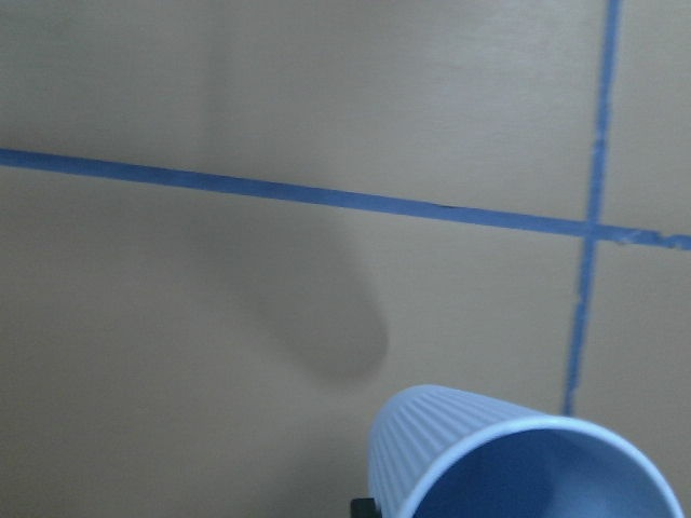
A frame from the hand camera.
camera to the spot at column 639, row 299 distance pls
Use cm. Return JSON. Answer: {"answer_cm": 32.3}
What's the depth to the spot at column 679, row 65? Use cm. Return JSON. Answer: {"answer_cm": 32.7}
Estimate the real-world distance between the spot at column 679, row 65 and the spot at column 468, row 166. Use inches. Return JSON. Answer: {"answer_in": 6.3}
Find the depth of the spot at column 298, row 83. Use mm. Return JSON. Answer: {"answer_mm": 304}
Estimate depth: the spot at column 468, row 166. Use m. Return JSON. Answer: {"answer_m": 0.313}
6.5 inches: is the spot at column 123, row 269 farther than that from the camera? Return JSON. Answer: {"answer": true}
